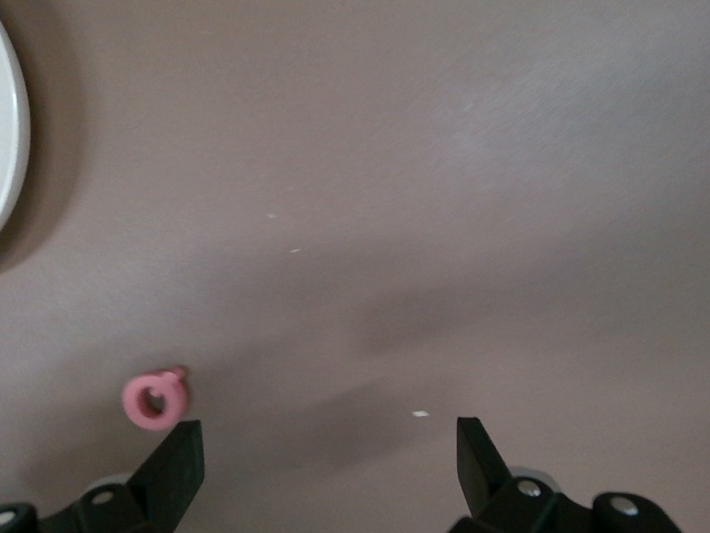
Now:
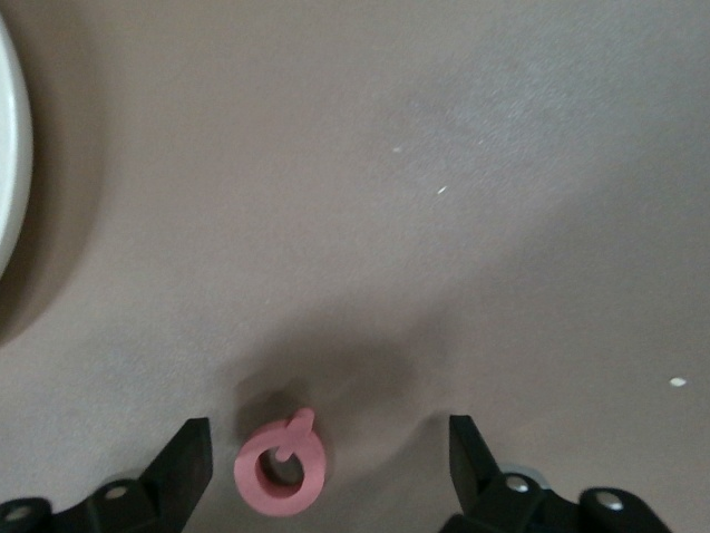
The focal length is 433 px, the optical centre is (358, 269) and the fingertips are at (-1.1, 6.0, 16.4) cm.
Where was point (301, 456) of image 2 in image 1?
[166, 396]
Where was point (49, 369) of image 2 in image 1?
[20, 299]
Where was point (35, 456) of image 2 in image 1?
[2, 352]
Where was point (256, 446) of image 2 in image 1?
[140, 383]
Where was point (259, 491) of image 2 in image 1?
[136, 410]
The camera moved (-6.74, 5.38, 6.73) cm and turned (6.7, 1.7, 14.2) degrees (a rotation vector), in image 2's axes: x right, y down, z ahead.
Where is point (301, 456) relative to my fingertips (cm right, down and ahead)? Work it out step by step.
Match in image 1: (166, 396)
Lens distortion: small
With the camera's turn undone = (166, 396) rotated by (-6.7, -1.7, -14.2) degrees = (187, 503)
Disparity in x = 187 - 301 = -114 px
Pixels from centre = 187 - 358 = -171 px
Depth = (focal length × move right - pixels from centre × move ahead) / disparity = (433 × (-6.74) - (-171) × 6.73) / (-114) = (-2918.42 - (-1150.83)) / (-114) = -1767.59 / (-114) = 15.5 cm
Right of the camera = (x - centre x) × depth / focal length = (301 - 358) × 15.5 / 433 = -2.0 cm
Down from the camera = (y - centre y) × depth / focal length = (456 - 269) × 15.5 / 433 = 6.7 cm
Offset = (right, down, depth) - fingertips = (-2.0, 6.7, 15.5) - (-1.1, 6.0, 16.4) = (-0.9, 0.7, -0.9) cm
Between the fingers? yes
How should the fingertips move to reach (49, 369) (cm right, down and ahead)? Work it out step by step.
Match in image 1: (20, 299)
Lens distortion: small
With the camera's turn undone = (20, 299) rotated by (-6.7, -1.7, -14.2) degrees = (15, 440)
Disparity in y = 440 - 369 = 71 px
Pixels from centre = 440 - 269 = 171 px
Depth = (focal length × move down - pixels from centre × move ahead) / disparity = (433 × 5.38 - 171 × 6.73) / 71 = (2329.54 - 1150.83) / 71 = 1178.71 / 71 = 16.6 cm
Right of the camera ≈ -12.0 cm
Down from the camera ≈ 3.9 cm
Offset = (right, down, depth) - fingertips = (-12.0, 3.9, 16.6) - (-1.1, 6.0, 16.4) = (-10.9, -2.1, 0.2) cm
Between the fingers? no
